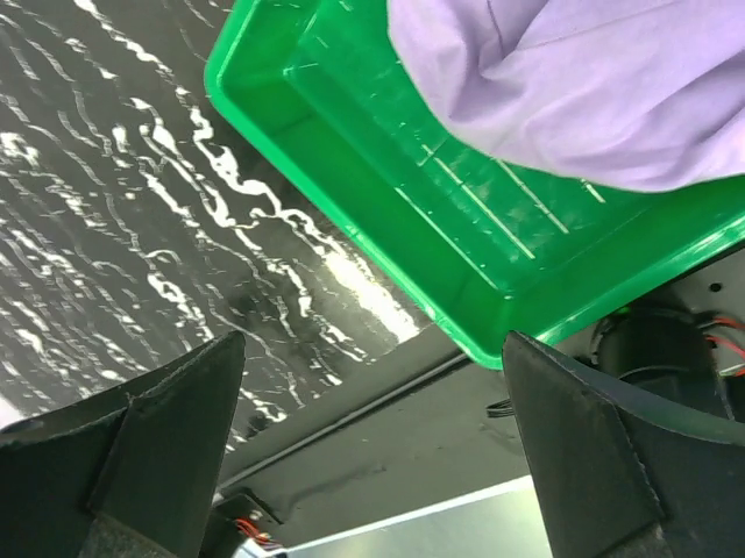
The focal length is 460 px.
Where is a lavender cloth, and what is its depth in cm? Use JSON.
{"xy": [619, 93], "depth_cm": 19.0}
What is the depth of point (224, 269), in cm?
41.3
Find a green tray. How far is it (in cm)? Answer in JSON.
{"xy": [501, 247], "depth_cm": 30.3}
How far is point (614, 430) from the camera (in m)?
0.082
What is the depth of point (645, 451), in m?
0.072
